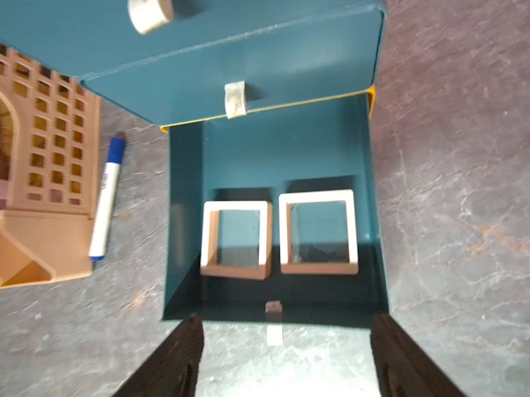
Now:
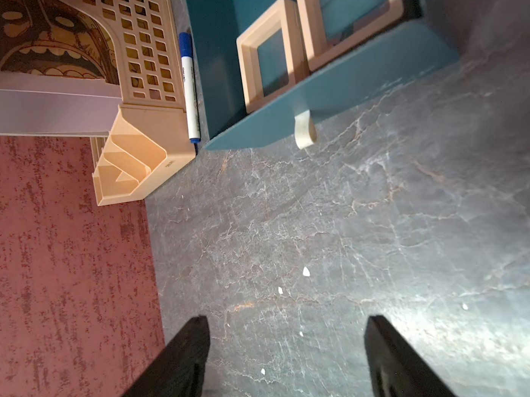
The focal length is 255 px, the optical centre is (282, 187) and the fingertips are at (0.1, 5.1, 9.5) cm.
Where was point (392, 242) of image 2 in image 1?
out of view
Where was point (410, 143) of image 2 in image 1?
[345, 347]
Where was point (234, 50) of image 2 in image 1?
[197, 207]
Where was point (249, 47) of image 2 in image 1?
[215, 211]
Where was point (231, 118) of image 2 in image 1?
[182, 277]
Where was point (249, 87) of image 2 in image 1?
[208, 250]
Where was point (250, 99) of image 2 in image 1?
[207, 262]
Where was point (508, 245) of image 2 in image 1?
out of view
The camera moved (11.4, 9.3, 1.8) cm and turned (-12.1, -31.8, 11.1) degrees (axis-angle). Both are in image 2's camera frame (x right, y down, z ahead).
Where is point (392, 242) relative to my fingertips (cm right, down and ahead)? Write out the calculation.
Match in image 1: out of view, so can't triangulate
Depth ≈ 17.9 cm
Right of the camera ≈ 7.7 cm
Down from the camera ≈ 3.6 cm
Offset = (right, down, depth) − fingertips = (7.7, 3.6, 17.9) − (0.1, 5.1, 9.5) = (7.6, -1.5, 8.4) cm
Would closing now pinch that exact spot? no
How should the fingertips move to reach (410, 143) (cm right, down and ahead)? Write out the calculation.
Match in image 1: (345, 347)
Lens distortion: small, but non-square pixels can throw off triangulation
Depth ≈ 16.4 cm
Right of the camera = (x − centre x) × depth ÷ focal length = (410 − 282) × 16.4 ÷ 255 = 8.2 cm
Down from the camera = (y − centre y) × depth ÷ focal length = (143 − 187) × 16.4 ÷ 255 = -2.8 cm
Offset = (right, down, depth) − fingertips = (8.2, -2.8, 16.4) − (0.1, 5.1, 9.5) = (8.1, -7.9, 6.9) cm
Would closing now pinch that exact spot? no
